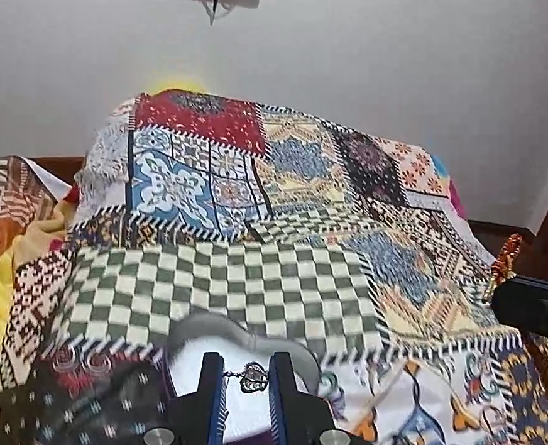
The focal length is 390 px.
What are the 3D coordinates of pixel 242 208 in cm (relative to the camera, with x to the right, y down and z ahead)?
(-4.7, -2.0, 57.2)

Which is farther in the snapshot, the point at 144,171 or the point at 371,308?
the point at 144,171

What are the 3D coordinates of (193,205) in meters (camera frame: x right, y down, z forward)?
(-0.110, -0.024, 0.524)

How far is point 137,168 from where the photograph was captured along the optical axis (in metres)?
0.503

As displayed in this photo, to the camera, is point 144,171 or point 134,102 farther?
point 134,102

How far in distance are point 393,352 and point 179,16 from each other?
1.312m

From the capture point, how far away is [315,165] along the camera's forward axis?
71.0 centimetres

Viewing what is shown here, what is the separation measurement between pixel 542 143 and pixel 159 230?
2.174 meters

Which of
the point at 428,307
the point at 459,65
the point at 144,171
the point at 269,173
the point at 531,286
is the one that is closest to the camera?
the point at 531,286

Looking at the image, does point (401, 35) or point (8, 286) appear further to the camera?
point (401, 35)

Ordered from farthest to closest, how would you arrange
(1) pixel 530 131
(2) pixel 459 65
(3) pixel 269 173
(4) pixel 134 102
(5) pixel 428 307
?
(1) pixel 530 131
(2) pixel 459 65
(4) pixel 134 102
(3) pixel 269 173
(5) pixel 428 307

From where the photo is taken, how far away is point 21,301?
11.55 inches

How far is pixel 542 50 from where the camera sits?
148.0 cm

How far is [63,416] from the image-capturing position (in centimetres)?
18.4

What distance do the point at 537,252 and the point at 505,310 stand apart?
7.836 feet

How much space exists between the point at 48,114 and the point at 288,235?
124.2 centimetres

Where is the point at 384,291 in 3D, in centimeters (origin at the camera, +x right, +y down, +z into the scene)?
(9.7, 5.8, 32.6)

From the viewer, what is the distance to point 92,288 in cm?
26.7

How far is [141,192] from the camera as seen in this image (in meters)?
0.479

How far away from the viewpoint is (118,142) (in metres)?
0.561

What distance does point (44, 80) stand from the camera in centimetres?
118.2

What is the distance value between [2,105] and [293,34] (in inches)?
44.60

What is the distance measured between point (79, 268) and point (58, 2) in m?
1.265
